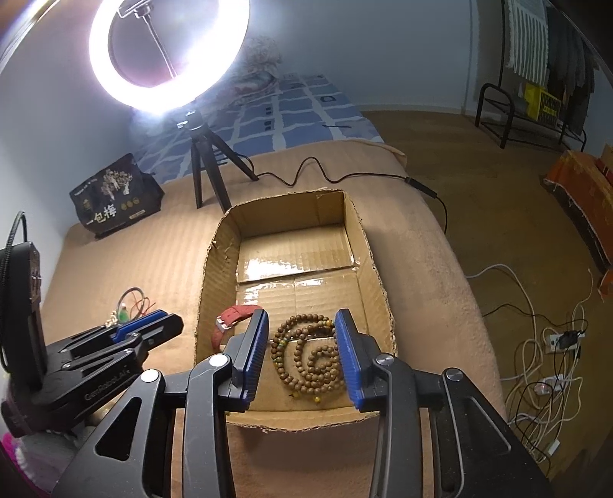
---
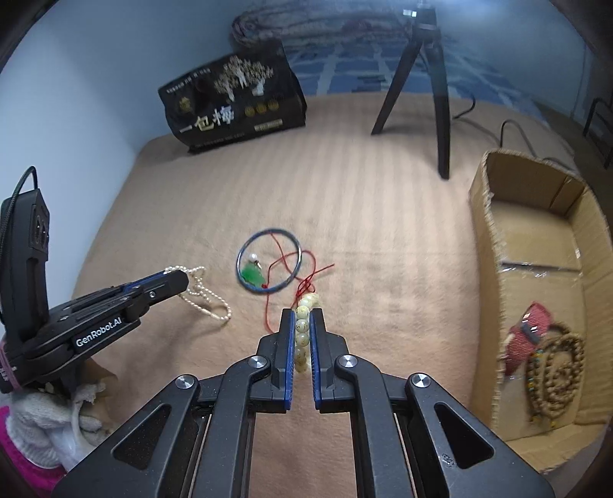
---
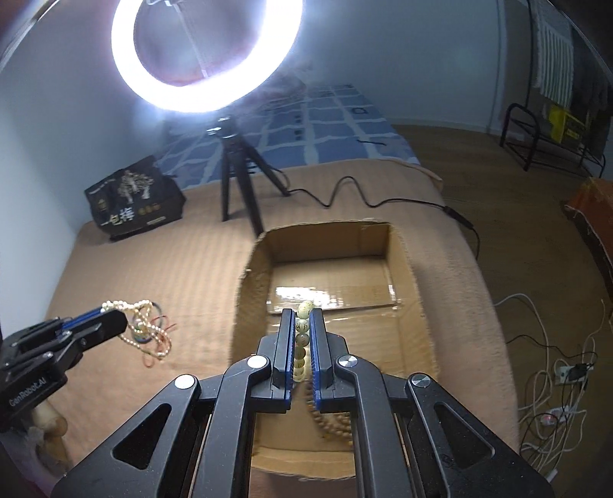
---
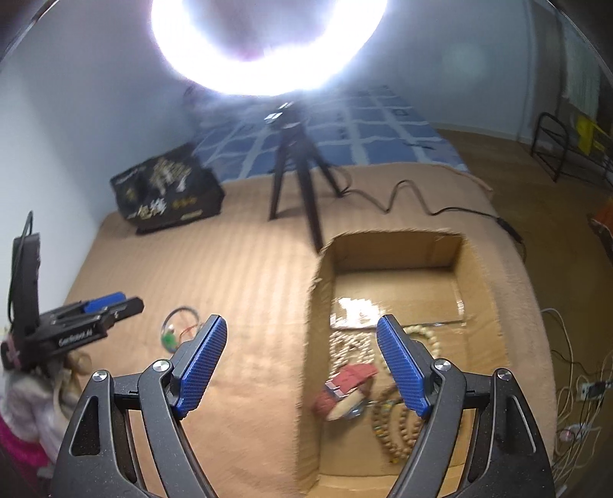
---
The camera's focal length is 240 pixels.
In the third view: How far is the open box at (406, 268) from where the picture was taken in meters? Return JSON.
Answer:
{"answer_m": 0.233}
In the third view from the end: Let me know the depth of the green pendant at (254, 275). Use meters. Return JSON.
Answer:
{"answer_m": 0.229}
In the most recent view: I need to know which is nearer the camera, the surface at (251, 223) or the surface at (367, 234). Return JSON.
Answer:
{"answer": "surface at (367, 234)"}
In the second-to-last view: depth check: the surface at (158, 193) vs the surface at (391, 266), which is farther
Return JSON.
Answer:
{"answer": "surface at (158, 193)"}
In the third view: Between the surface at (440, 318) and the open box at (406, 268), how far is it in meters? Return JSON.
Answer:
{"answer_m": 0.088}
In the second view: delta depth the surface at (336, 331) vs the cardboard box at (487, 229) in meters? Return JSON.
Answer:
{"answer_m": 0.048}
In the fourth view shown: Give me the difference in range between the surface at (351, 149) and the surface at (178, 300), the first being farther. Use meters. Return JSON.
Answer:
{"answer_m": 0.213}
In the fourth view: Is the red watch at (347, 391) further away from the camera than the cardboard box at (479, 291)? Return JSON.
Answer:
{"answer": false}
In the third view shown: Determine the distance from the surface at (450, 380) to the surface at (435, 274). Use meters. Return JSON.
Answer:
{"answer_m": 0.146}
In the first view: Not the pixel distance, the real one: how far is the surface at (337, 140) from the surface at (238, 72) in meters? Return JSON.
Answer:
{"answer_m": 0.658}
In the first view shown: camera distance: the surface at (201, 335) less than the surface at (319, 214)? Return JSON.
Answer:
{"answer": true}
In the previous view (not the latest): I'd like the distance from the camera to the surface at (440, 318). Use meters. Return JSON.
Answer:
{"answer_m": 0.247}
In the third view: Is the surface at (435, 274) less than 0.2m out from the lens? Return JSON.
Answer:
{"answer": false}
